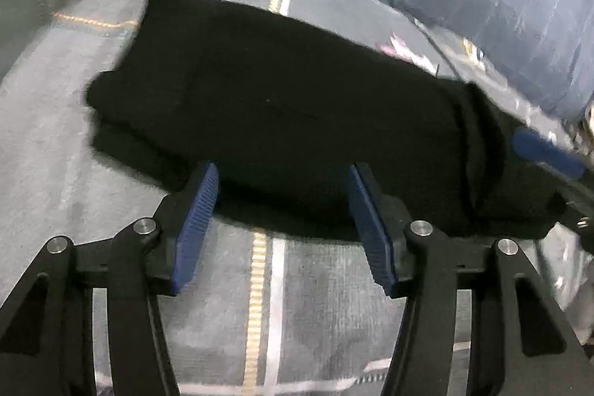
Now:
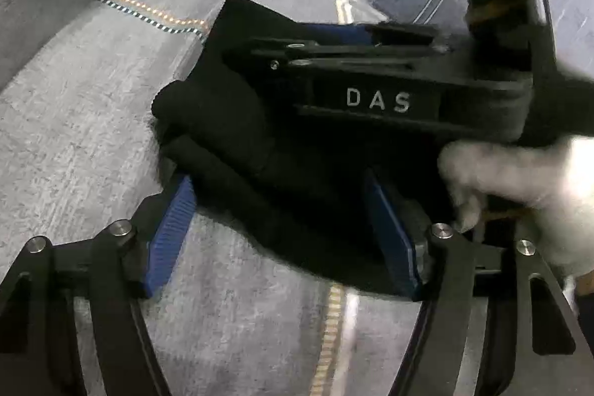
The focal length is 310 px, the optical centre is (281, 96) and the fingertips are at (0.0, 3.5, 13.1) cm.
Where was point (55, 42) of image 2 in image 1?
[15, 67]
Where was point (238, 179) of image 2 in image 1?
[159, 157]
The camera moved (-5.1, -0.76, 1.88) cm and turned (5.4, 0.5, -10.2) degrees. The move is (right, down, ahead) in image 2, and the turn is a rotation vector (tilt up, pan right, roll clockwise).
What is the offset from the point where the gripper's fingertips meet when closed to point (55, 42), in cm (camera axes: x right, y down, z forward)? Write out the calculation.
Same point in image 1: (15, 67)
Lens distortion: too large to triangulate
Depth by eye ≈ 12.2 cm
Right of the camera ≈ -11.2 cm
Down from the camera ≈ -2.7 cm
Offset = (right, down, depth) - fingertips = (-11.2, -2.7, 12.2) - (0.0, 3.5, 13.1) = (-11.2, -6.2, -0.9) cm
Would closing now pinch that exact spot? no
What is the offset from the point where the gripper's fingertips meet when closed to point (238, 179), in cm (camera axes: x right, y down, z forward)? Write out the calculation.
Same point in image 1: (159, 157)
Lens distortion: too large to triangulate
Depth by eye ≈ 11.2 cm
Right of the camera = (x - centre x) × depth / focal length = (238 - 281) × 11.2 / 310 = -1.6 cm
Down from the camera = (y - centre y) × depth / focal length = (179 - 96) × 11.2 / 310 = 3.0 cm
Offset = (right, down, depth) - fingertips = (-1.6, 3.0, 11.2) - (0.0, 3.5, 13.1) = (-1.6, -0.5, -1.9) cm
Would closing now pinch that exact spot? yes
